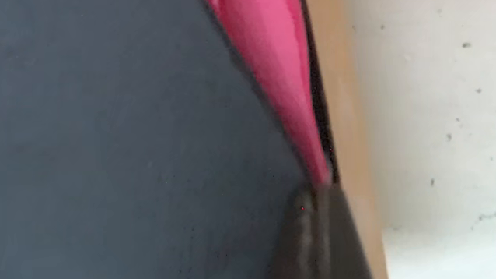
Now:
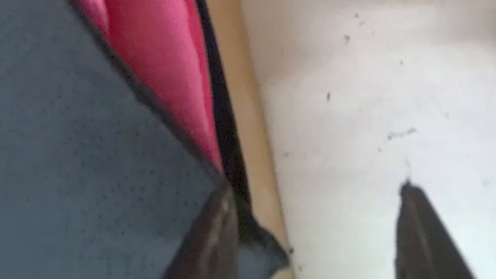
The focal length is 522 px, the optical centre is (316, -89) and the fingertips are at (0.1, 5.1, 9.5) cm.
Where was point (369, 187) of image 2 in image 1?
[464, 259]
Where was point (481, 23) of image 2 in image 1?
out of view
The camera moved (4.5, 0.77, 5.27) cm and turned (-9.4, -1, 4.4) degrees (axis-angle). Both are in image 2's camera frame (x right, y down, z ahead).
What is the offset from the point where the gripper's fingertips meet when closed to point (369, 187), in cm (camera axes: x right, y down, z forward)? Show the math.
Same point in image 1: (464, 259)
Lens distortion: small
Corrected for the turn = (464, 259) rotated by (9.4, 1, -4.4) degrees = (482, 137)
Parallax in x = 482 − 369 = 113 px
Pixels from centre = 482 − 316 = 166 px
Depth = (focal length × move right − pixels from centre × move ahead) / parallax = (522 × 4.5 − 166 × 5.27) / 113 = (2349 − 874.82) / 113 = 1474.18 / 113 = 13.0 cm
Right of the camera ≈ 1.3 cm
Down from the camera ≈ 6.4 cm
Offset = (right, down, depth) − fingertips = (1.3, 6.4, 13.0) − (0.1, 5.1, 9.5) = (1.2, 1.3, 3.5) cm
Would closing now pinch that exact spot? no
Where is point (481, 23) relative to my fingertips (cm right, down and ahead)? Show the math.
Same point in image 1: out of view, so can't triangulate
Depth ≈ 12.5 cm
Right of the camera ≈ 3.9 cm
Down from the camera ≈ 2.5 cm
Offset = (right, down, depth) − fingertips = (3.9, 2.5, 12.5) − (0.1, 5.1, 9.5) = (3.8, -2.6, 3.0) cm
Would closing now pinch that exact spot? no
